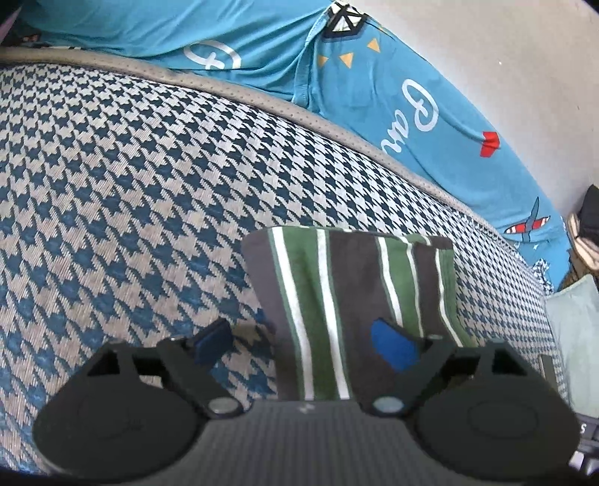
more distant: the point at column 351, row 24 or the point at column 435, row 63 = the point at column 435, row 63
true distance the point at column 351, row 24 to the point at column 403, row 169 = 23 cm
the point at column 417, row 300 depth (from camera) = 21 cm
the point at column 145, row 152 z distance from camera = 19 cm
